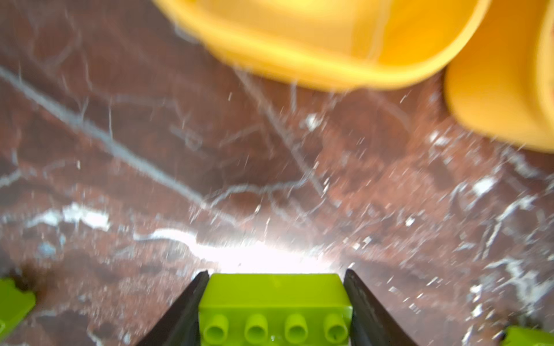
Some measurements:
1. Work out how far the point at (121, 206) is from the camera's viewpoint.
A: 1.441 meters
B: 0.315 meters
C: 0.147 meters
D: 0.674 meters
C
2. Depth estimate for the point at (168, 78), please.
A: 0.048 meters
B: 0.068 meters
C: 0.097 meters
D: 0.139 meters
D
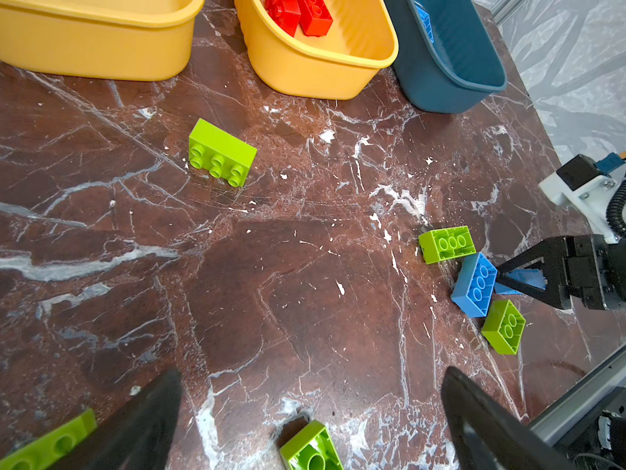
3. Work out how far the point at (42, 274) is from the camera's viewpoint.
A: 0.162 meters
B: 0.248 meters
A
4. Depth estimate for the point at (553, 404), please.
A: 1.096 meters
B: 0.597 meters
C: 0.326 meters
C
